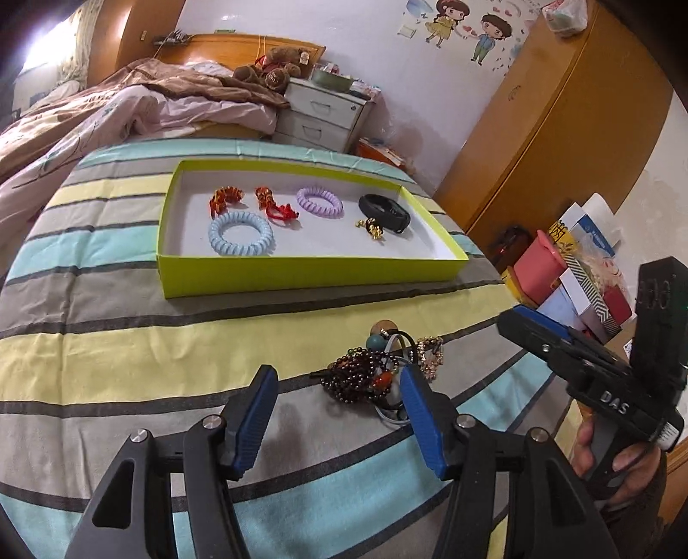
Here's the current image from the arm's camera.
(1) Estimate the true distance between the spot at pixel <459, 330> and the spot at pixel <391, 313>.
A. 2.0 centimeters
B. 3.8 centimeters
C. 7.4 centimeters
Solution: C
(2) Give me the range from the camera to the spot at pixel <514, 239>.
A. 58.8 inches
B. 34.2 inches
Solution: B
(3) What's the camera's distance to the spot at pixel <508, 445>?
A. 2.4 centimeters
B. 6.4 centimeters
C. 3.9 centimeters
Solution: B
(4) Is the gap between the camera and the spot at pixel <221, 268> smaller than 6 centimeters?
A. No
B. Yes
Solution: A
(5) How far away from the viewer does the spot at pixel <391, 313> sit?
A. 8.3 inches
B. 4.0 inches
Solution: A
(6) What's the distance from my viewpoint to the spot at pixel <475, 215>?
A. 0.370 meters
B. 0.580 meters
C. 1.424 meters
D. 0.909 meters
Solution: D
